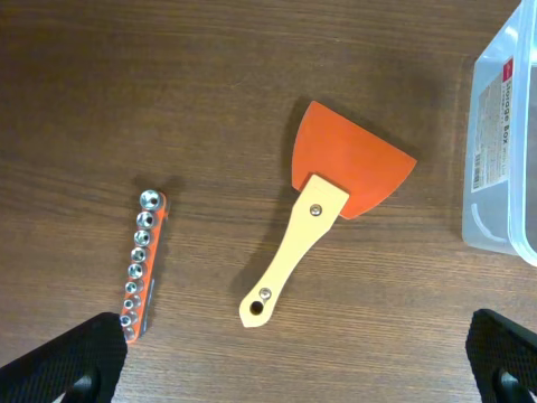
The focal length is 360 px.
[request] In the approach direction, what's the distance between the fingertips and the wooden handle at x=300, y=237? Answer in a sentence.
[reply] The gripper's remaining advance to be level with the wooden handle at x=300, y=237 is 17.1 cm.
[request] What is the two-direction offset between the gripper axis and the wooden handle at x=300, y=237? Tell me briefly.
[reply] Shift 0.2 cm to the right and 7.7 cm down.
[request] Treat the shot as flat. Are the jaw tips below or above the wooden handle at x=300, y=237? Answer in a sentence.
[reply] The jaw tips appear below the wooden handle at x=300, y=237 in the shot.
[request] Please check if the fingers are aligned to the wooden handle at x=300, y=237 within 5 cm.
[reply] Nope.
